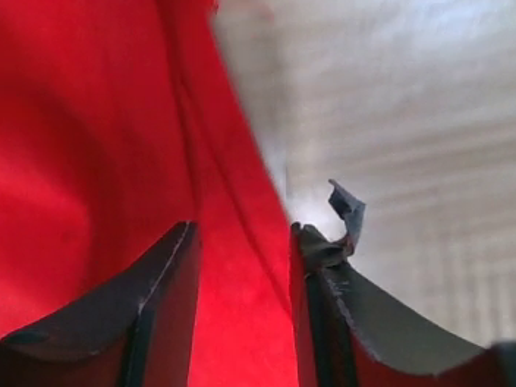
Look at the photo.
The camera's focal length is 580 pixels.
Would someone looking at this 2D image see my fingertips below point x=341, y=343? no
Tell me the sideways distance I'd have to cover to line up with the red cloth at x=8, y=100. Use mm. left 59
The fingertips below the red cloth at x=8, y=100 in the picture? yes
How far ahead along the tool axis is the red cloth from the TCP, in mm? 22
